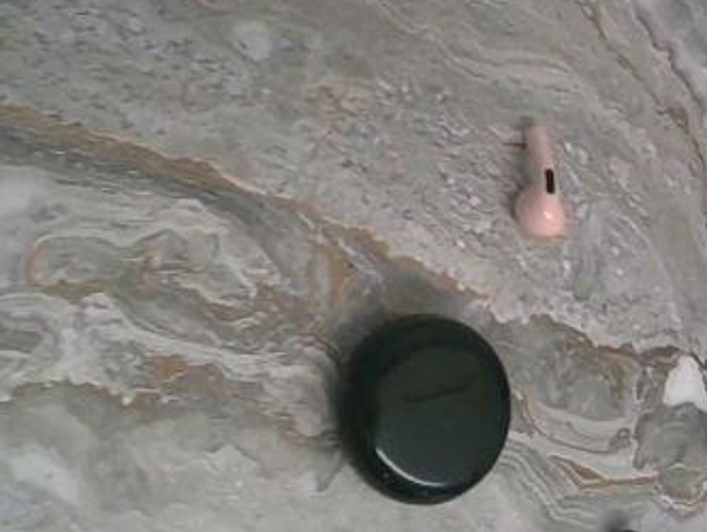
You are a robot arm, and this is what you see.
[request] please estimate depth for pixel (368, 1)
[cm] Roughly is fine.
[reply] Around 23 cm
[request] what's the real distance pixel (665, 189) to pixel (387, 80)
[cm] Roughly is fine.
[reply] Around 11 cm
[request] I wonder if pixel (110, 167) is further away from the camera than pixel (387, 80).
[reply] Nope
